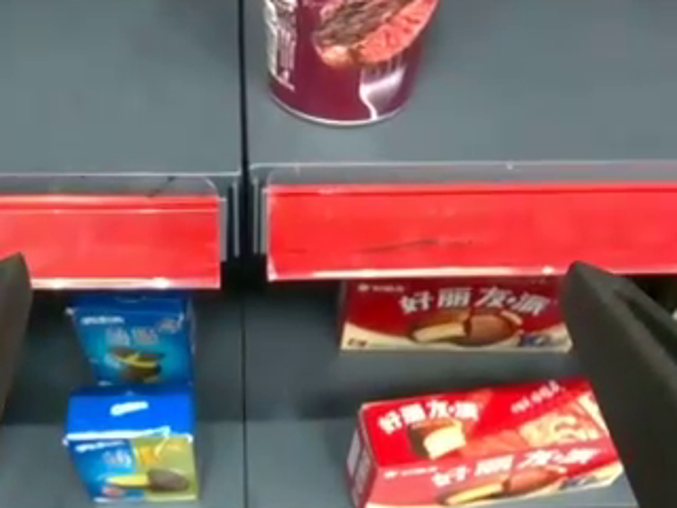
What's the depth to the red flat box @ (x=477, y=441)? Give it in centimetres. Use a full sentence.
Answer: The depth of the red flat box @ (x=477, y=441) is 56.8 centimeters.
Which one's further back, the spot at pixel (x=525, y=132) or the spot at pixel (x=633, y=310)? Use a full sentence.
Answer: Between the spot at pixel (x=525, y=132) and the spot at pixel (x=633, y=310), the one lying at greater depth is the spot at pixel (x=525, y=132).
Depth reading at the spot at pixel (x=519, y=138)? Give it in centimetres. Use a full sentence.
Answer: From the lens, the spot at pixel (x=519, y=138) is about 36.4 centimeters away.
